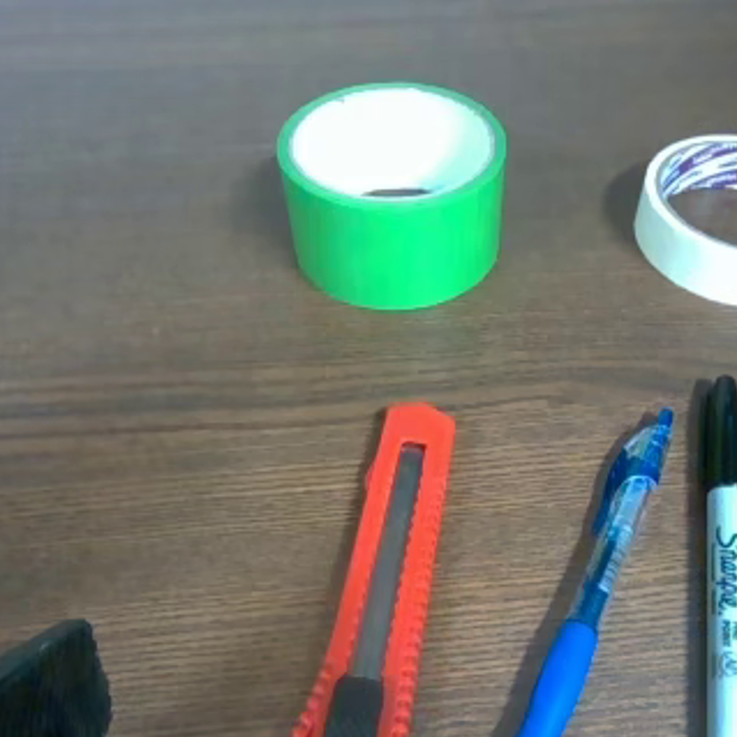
<question>Let's figure out how wide the green tape roll is. No need to be exact.</question>
<answer>Roughly 3 inches.</answer>
<question>Any idea how far the black cap @ (721,470) is from the green tape roll @ (393,144)? No need to be exact.</question>
<answer>Just about 8 inches.</answer>
<question>Depth to the black cap, please. No need to be exact.</question>
<answer>Roughly 10 inches from the viewpoint.</answer>
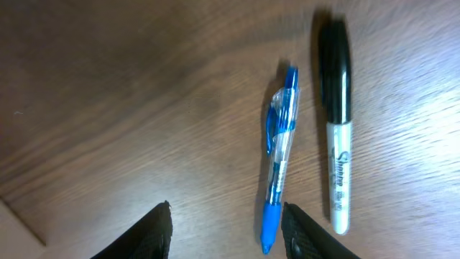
<question>Depth to the black cap, please. No need to be exact.</question>
<answer>Roughly 4 inches from the viewpoint.</answer>
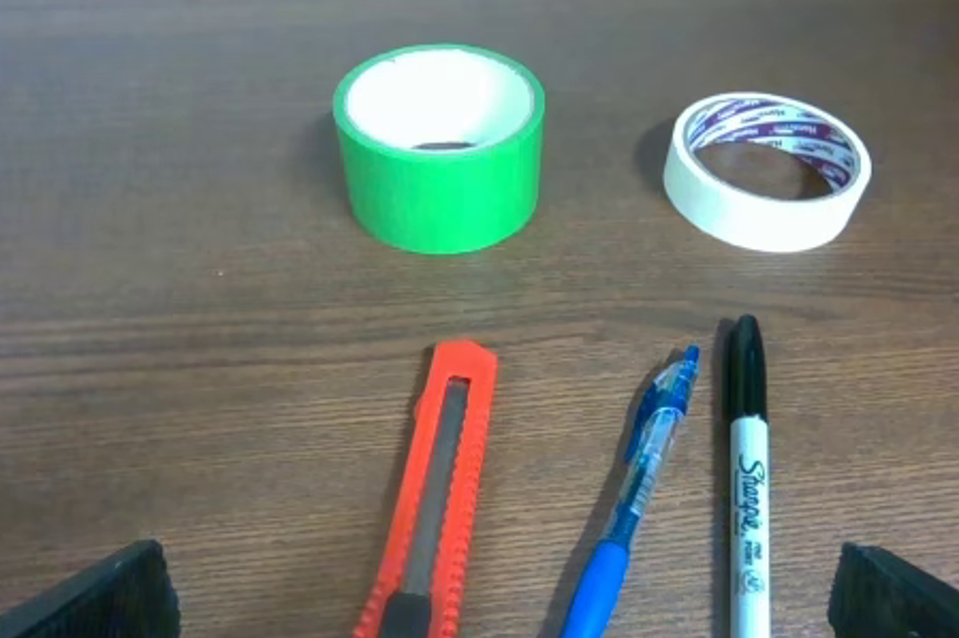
<question>Depth to the green tape roll, please. No need to be exact.</question>
<answer>Roughly 13 inches from the viewpoint.</answer>
